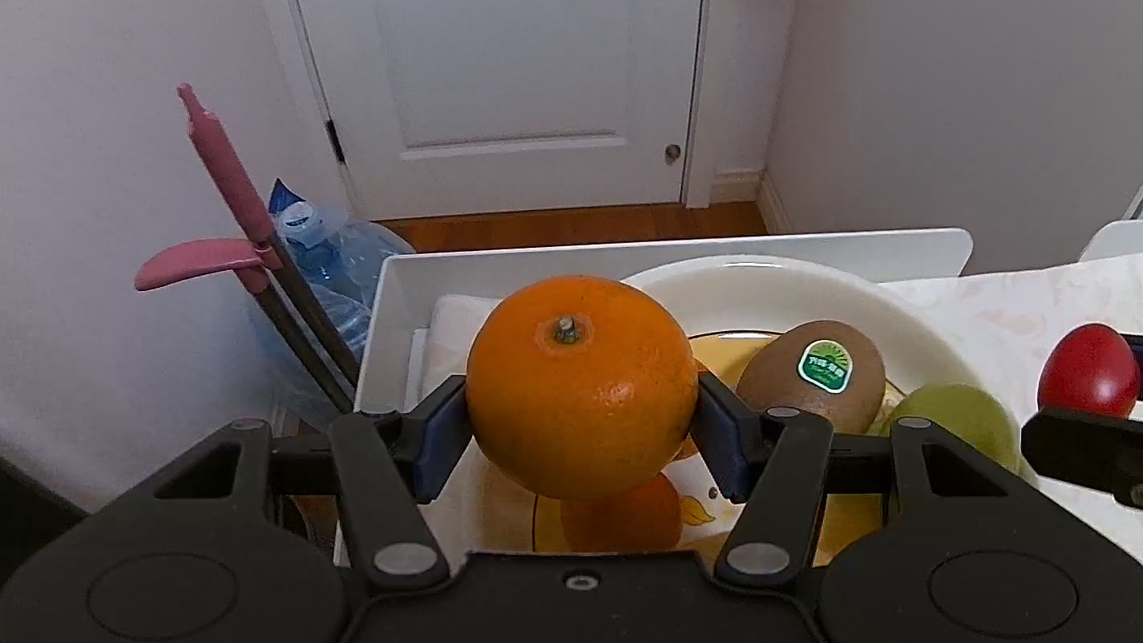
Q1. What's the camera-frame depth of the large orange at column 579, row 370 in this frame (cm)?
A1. The depth is 12.3 cm.

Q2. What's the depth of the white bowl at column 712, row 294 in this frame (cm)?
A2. The depth is 23.5 cm.

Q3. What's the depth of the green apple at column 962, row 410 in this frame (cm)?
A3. The depth is 16.3 cm.

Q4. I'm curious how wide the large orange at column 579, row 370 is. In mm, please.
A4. Best guess: 52 mm.

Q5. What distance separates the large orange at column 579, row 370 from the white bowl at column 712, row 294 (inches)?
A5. Close to 4.9 in.

